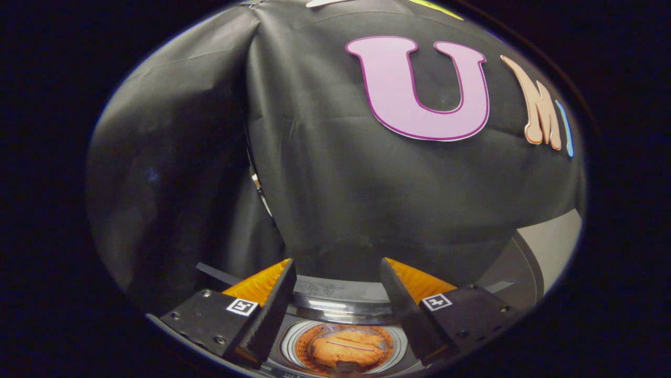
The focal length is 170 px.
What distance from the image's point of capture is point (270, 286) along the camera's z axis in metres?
0.098

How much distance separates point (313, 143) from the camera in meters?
0.293

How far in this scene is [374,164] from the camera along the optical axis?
29.0cm

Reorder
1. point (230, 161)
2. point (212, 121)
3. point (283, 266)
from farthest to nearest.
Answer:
point (230, 161)
point (212, 121)
point (283, 266)

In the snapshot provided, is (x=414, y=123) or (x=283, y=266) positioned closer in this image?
(x=283, y=266)

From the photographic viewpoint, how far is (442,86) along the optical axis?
0.181m

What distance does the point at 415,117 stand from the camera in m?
0.229

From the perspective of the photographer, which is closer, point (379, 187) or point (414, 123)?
point (414, 123)

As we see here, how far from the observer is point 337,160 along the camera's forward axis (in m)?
0.302

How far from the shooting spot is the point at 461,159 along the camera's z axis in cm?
23.8

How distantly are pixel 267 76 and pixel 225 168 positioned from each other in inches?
8.52

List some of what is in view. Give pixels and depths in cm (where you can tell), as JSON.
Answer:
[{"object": "black cloth wall", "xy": [335, 173], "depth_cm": 31.3}, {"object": "washing machine", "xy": [341, 310]}]

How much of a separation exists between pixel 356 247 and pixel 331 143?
0.257 metres

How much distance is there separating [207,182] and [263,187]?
0.117 meters

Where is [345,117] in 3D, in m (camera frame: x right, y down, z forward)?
(0.010, -0.150, 0.262)

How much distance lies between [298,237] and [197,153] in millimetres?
295

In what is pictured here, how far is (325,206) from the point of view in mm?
347

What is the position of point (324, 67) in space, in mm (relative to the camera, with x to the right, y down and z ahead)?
(-25, -254, 215)
